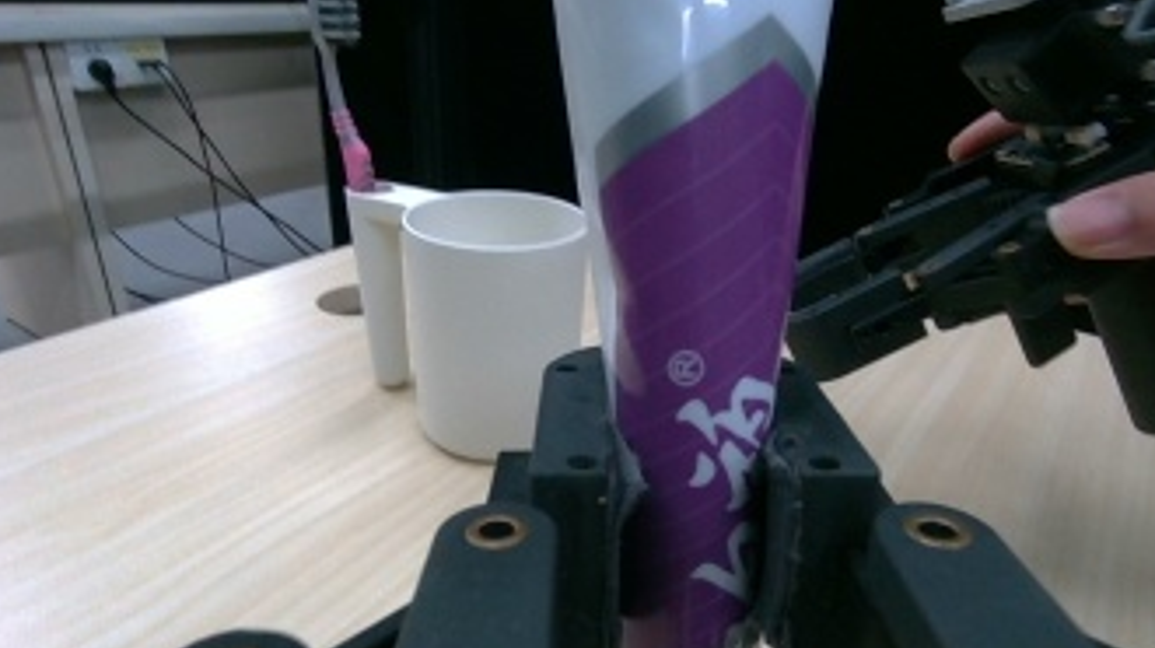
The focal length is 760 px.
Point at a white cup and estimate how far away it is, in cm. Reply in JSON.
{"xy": [488, 295], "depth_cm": 28.2}
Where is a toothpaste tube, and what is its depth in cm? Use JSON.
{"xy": [694, 15], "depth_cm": 6.9}
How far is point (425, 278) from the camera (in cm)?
28.8
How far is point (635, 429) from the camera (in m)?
0.083
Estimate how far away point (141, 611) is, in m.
0.242
